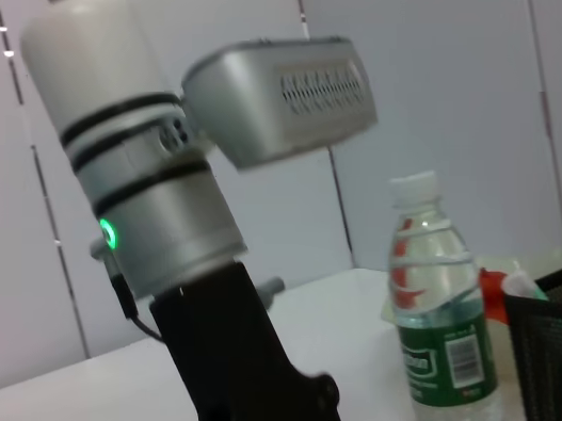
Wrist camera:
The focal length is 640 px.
Find the distance between the surface at (405, 162) and the camera. In centimeters, please.
approximately 83.1 cm

Need depth of the bottle at (442, 323) from the camera. In centimeters, please.
approximately 40.7 cm

Please report the distance between the lens and the surface at (369, 155). In centimeters, please.
approximately 89.9 cm

Depth check: which is nearer the camera, the surface at (255, 2) or the surface at (469, 377)?
the surface at (469, 377)

does the surface at (487, 233) sit closer to the lens than the surface at (176, 139) does
Yes or no?
no

distance camera the surface at (138, 175)
In centimeters, please.
approximately 29.9 cm

Between the bottle at (442, 323) and the surface at (369, 155), what's the distance? In centimeters, please.
approximately 51.4 cm

What is the direct line distance between the surface at (405, 162) and the surface at (176, 139)? In centimeters, please.
approximately 57.2 cm

